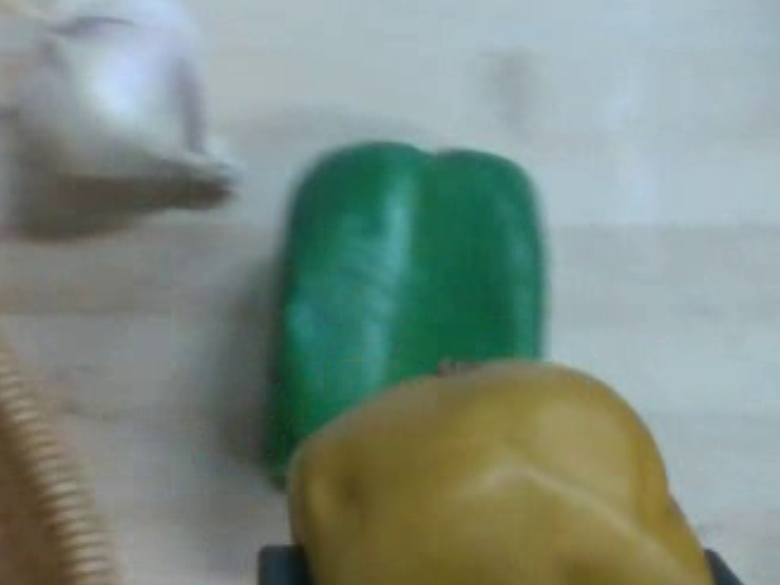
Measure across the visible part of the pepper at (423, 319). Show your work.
Real span ≈ 5.9 cm
Opposite edges: (276, 308), (546, 330)
Apparent span = √((546 - 276)² + (330 - 308)²) = 271 px
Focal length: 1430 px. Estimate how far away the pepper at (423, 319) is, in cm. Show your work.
Depth = focal length × real span / apparent span = 1430 × 5.9 / 271 = 31.1 cm
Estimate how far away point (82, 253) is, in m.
0.371
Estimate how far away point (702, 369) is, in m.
0.361
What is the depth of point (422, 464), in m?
0.161
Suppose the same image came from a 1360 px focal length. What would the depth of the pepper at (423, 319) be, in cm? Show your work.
Depth = focal length × real span / apparent span = 1360 × 5.9 / 271 = 29.6 cm
